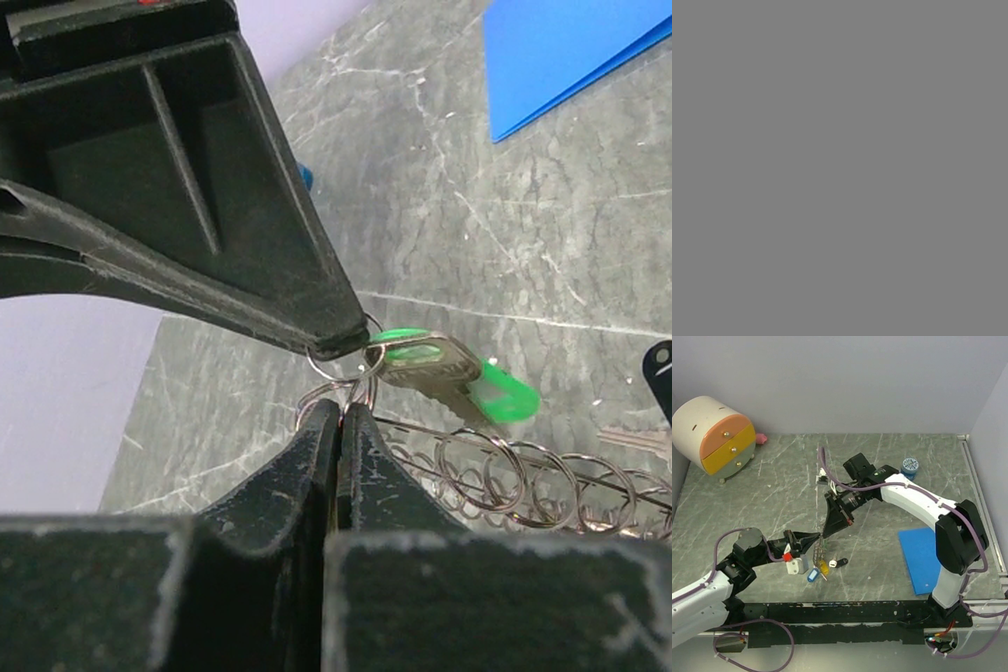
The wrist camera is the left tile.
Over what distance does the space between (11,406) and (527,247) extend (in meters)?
0.523

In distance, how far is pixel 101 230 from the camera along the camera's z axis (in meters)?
0.135

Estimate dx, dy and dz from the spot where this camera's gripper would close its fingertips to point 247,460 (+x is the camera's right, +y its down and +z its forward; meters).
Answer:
(-0.071, 0.078, 0.326)

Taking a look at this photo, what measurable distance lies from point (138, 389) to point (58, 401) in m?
0.086

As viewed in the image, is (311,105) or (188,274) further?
(311,105)

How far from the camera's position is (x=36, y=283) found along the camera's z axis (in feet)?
0.536

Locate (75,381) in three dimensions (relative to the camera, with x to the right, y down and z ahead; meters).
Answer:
(-0.278, 0.049, 0.662)

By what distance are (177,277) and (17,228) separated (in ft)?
0.133

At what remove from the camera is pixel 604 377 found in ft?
0.908

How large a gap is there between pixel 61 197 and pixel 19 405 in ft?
1.801

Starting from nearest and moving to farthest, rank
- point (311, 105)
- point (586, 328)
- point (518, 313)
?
1. point (586, 328)
2. point (518, 313)
3. point (311, 105)

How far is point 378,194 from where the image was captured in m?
0.493

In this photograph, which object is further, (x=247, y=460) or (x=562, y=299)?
(x=247, y=460)

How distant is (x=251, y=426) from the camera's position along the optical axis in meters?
0.489

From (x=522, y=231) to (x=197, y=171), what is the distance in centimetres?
25.6

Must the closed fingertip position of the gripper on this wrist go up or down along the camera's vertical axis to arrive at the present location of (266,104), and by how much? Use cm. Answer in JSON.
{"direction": "up", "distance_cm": 7.4}

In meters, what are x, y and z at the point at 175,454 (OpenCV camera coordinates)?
(-0.147, 0.109, 0.565)

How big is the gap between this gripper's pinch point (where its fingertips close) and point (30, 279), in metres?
0.090

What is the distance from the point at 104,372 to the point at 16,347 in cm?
9.2

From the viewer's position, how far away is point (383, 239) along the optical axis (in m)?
0.461

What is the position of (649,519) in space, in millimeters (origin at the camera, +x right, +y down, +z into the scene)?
(124, 73, 230)

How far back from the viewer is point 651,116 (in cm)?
31.8

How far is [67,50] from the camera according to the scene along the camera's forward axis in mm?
139

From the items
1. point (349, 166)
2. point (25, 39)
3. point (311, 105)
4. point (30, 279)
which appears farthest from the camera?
point (311, 105)

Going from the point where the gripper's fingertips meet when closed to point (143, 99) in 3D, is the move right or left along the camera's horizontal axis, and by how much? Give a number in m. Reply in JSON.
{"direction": "left", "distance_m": 0.049}

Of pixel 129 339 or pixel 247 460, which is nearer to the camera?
pixel 247 460

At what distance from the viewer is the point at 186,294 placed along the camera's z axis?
0.453ft
